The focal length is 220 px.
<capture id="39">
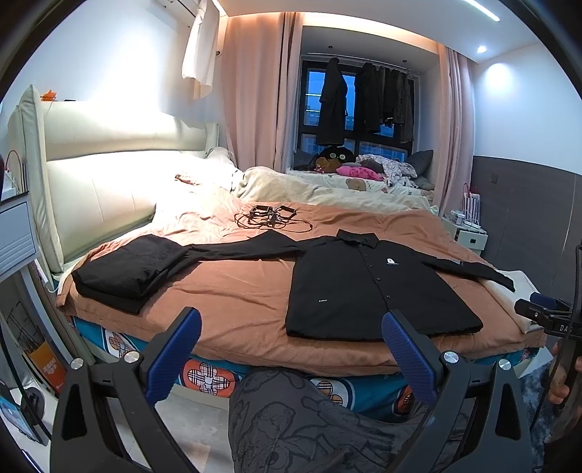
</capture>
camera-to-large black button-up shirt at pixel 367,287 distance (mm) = 567
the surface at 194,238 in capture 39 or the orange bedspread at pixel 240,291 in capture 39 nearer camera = orange bedspread at pixel 240,291 in capture 39
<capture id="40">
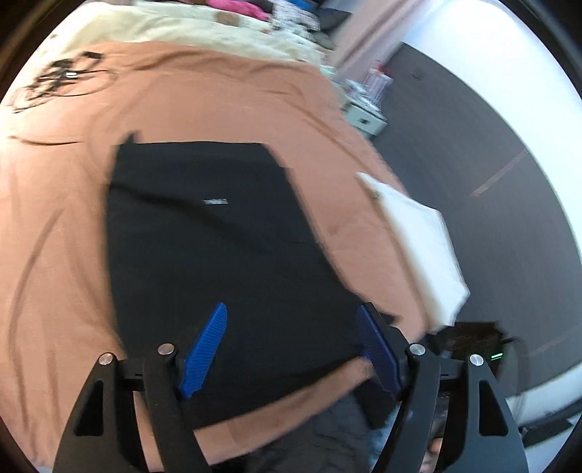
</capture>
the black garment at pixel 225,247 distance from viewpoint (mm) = 274
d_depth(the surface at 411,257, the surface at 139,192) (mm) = 233
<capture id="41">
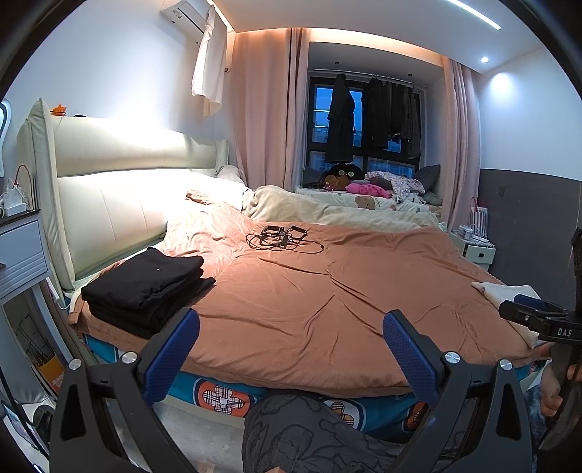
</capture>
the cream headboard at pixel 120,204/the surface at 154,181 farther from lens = surface at 154,181
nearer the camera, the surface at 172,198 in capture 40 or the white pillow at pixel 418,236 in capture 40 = surface at 172,198 in capture 40
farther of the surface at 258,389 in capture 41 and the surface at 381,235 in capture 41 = surface at 381,235 in capture 41
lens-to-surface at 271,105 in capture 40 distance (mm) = 575
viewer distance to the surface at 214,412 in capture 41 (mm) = 462
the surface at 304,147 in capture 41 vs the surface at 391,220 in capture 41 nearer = surface at 391,220 in capture 41
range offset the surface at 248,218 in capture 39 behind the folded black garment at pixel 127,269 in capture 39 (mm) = 700
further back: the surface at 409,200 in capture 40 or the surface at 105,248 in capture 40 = surface at 409,200 in capture 40
